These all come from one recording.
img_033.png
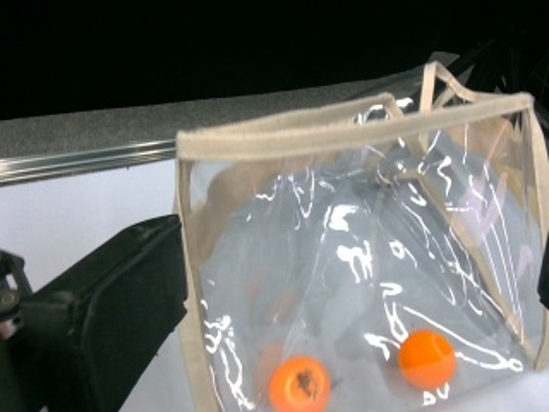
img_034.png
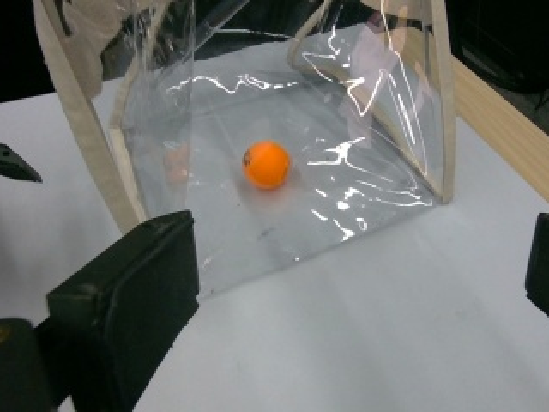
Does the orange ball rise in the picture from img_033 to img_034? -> yes
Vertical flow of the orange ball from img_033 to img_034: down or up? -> up
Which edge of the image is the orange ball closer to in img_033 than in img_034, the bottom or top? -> bottom
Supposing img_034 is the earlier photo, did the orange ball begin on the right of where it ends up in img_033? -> no
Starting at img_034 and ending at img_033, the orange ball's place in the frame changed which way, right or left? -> right
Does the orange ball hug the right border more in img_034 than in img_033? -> no
